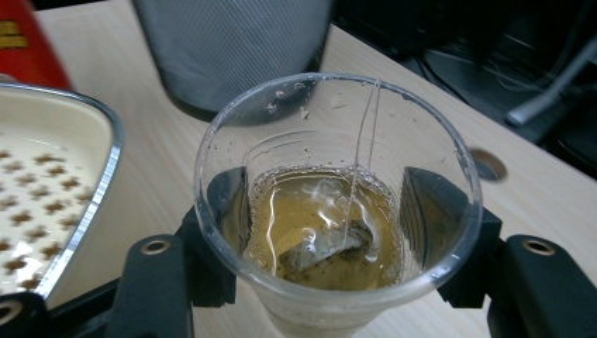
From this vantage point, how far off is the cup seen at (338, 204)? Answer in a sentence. The cup seen at (338, 204) has a depth from the camera of 14.7 centimeters.
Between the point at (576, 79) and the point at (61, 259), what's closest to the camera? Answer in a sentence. Of the point at (576, 79) and the point at (61, 259), nearest the camera position is the point at (61, 259).
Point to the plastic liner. I'd need a view that shows the plastic liner, and this one doesn't.
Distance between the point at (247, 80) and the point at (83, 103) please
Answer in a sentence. Between the point at (247, 80) and the point at (83, 103), the distance is 17.4 centimeters.
